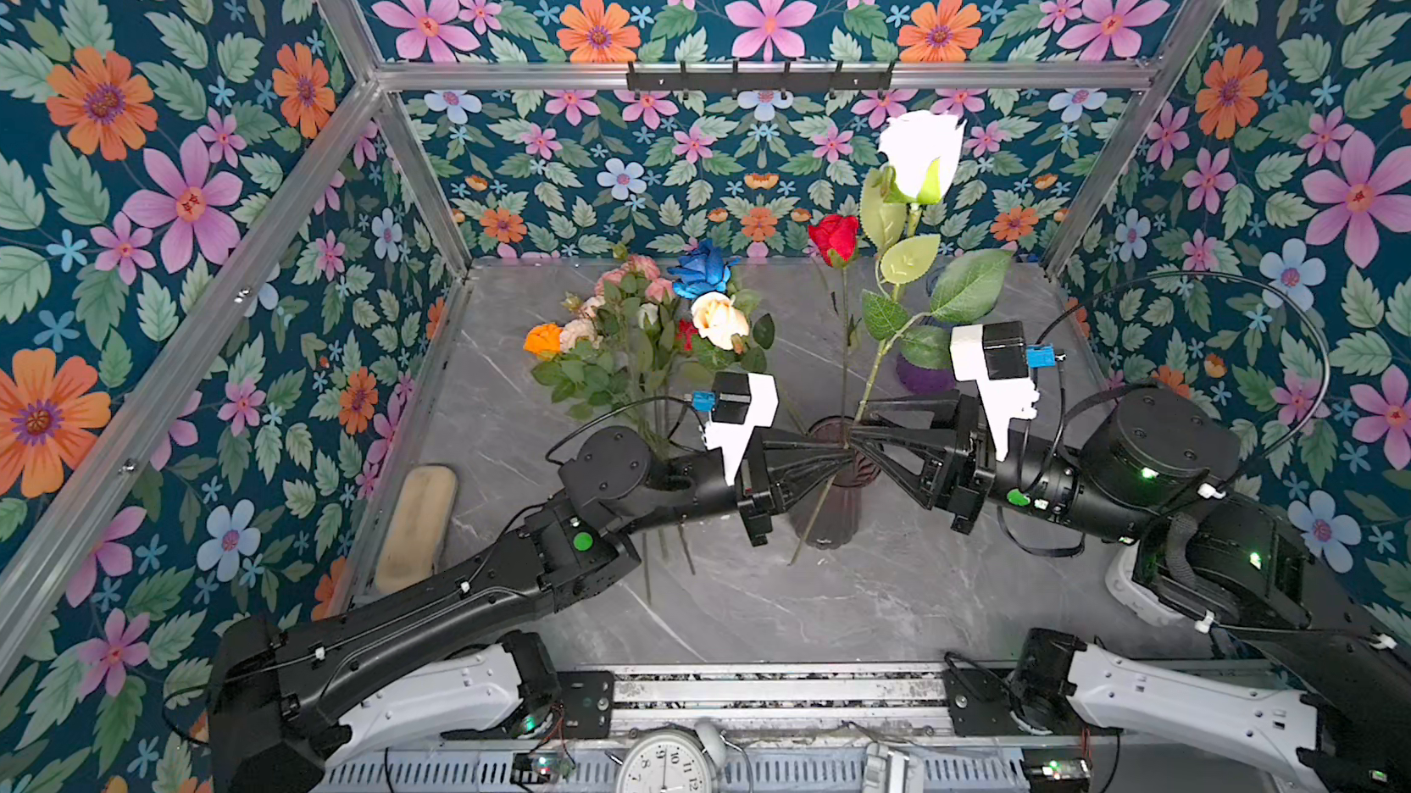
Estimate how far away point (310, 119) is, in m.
0.835
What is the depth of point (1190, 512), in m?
0.382
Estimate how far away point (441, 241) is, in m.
1.185
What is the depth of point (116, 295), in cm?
57.7
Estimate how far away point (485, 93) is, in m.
0.979
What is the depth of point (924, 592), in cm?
83.9
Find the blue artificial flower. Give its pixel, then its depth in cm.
(706, 270), 61.1 cm
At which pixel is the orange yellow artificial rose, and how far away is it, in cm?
(544, 340), 105.0 cm
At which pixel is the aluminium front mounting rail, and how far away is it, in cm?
(761, 688), 77.2 cm
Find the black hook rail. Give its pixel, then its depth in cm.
(827, 79), 93.8 cm
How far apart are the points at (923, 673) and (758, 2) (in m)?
0.921
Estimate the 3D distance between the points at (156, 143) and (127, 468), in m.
0.315
